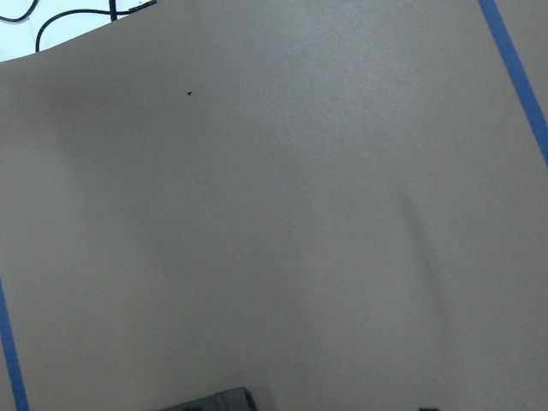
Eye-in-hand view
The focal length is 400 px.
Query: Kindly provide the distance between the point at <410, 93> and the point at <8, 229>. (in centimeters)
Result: 31.5 centimeters.
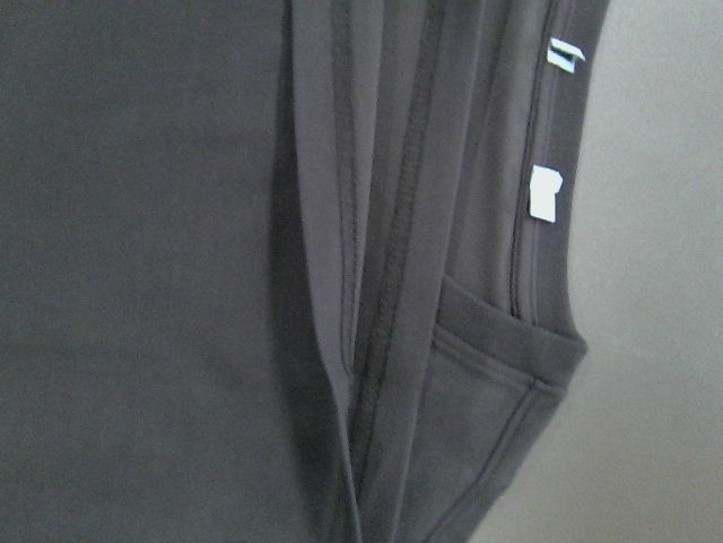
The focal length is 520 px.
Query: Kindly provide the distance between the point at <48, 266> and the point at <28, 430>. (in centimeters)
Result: 5.2 centimeters.
